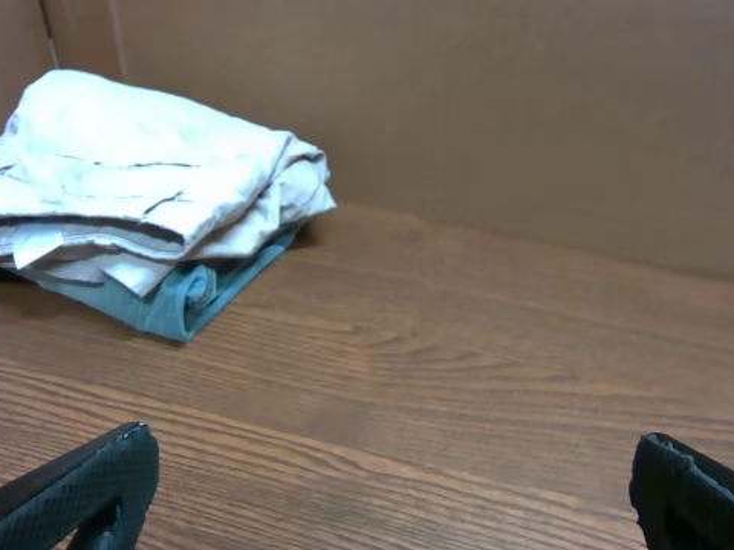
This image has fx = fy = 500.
The surface at column 665, row 60: less than 40 inches from camera?
[A] No
[B] Yes
-> B
Give me the range from the camera to the surface at column 285, row 144.
[A] 36 inches
[B] 19 inches
-> B
Quick one: depth of the brown cardboard wall near column 520, row 107?
[A] 10 inches
[B] 20 inches
[C] 79 inches
[D] 40 inches
-> B
how far apart the brown cardboard wall near column 520, row 107 and the surface at column 207, row 269
[A] 26 inches
[B] 14 inches
[C] 8 inches
[D] 4 inches
-> B
What's the distance from my viewpoint to the surface at column 652, row 324?
[A] 31 inches
[B] 18 inches
-> B
the surface at column 280, row 448 vs the surface at column 123, row 185, which is further away
[A] the surface at column 123, row 185
[B] the surface at column 280, row 448
-> A
